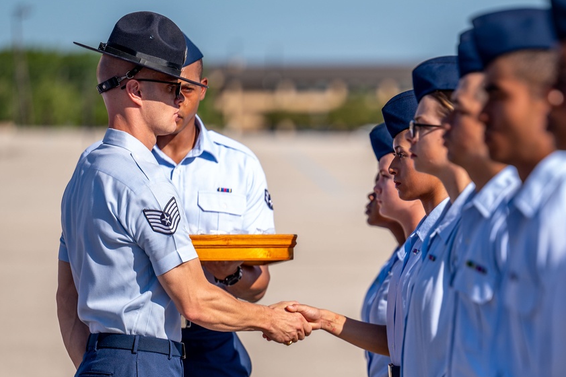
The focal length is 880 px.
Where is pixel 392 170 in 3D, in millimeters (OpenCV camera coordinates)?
(441, -72, 3517)

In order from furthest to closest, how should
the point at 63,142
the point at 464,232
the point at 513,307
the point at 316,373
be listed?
the point at 63,142
the point at 316,373
the point at 464,232
the point at 513,307

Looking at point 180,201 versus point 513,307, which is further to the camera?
point 180,201

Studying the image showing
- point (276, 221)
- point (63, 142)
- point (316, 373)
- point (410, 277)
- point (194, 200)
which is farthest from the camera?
point (63, 142)

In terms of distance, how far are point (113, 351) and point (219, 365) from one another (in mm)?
1126

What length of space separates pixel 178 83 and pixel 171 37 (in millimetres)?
211

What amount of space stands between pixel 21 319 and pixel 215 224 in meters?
7.80

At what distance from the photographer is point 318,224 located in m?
22.2

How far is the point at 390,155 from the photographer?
4.41 m

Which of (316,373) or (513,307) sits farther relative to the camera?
(316,373)

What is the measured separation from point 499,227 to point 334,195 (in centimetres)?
2768

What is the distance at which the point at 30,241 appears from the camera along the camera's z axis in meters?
19.1

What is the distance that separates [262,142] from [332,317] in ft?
193

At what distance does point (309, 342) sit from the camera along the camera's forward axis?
34.6 feet

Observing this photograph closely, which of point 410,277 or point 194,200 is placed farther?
point 194,200

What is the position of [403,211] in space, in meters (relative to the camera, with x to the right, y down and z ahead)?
(0.56, 0.11, 4.05)

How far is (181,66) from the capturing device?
145 inches

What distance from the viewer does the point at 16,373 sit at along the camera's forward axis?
8.92m

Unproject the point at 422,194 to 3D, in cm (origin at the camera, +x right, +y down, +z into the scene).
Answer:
(55, 2, 345)

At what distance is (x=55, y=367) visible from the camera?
919 cm

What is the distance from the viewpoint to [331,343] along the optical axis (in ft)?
34.3

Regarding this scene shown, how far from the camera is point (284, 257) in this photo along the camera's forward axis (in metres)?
4.02

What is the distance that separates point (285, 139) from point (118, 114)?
63.6 metres
